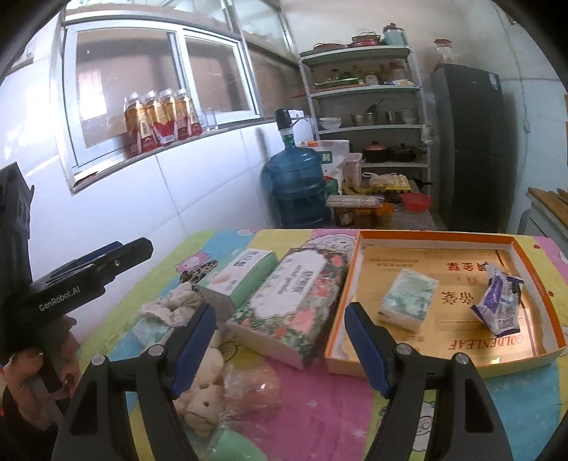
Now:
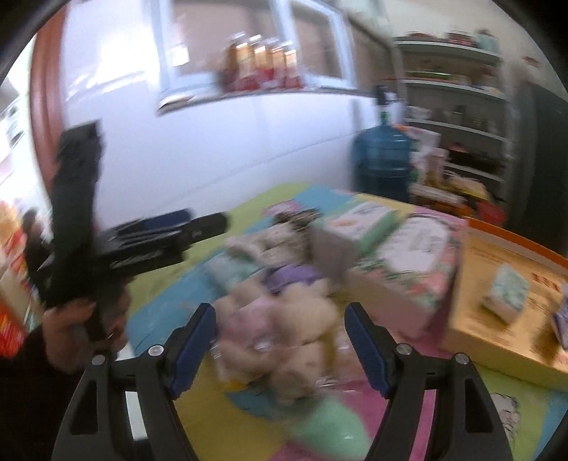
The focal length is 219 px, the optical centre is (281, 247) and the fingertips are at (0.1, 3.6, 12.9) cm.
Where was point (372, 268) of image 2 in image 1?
[243, 318]
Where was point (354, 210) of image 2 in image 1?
[234, 261]
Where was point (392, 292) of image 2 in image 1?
[263, 337]
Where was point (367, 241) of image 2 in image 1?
[242, 292]
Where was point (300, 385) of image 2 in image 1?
[204, 421]
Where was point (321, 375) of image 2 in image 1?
[220, 411]
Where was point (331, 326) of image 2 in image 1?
[220, 370]
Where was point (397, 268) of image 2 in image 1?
[262, 315]
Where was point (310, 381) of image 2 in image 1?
[210, 418]
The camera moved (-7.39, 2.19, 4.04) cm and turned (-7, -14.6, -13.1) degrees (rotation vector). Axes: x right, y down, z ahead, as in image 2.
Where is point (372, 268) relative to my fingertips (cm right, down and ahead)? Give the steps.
Same point in image 1: (243, 318)
Lens distortion: too large to triangulate
Depth ≈ 17.4 cm
Right of the camera ≈ 7.7 cm
Down from the camera ≈ 1.8 cm
Offset = (right, down, depth) − fingertips = (7.7, 1.8, 17.4) − (0.1, 3.6, 12.9) = (7.6, -1.8, 4.5) cm
Between the fingers? no
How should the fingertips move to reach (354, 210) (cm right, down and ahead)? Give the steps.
Same point in image 1: (234, 261)
Lens distortion: too large to triangulate
Depth ≈ 24.3 cm
Right of the camera ≈ 8.5 cm
Down from the camera ≈ -4.4 cm
Offset = (right, down, depth) − fingertips = (8.5, -4.4, 24.3) − (0.1, 3.6, 12.9) = (8.4, -8.0, 11.4) cm
Between the fingers? no
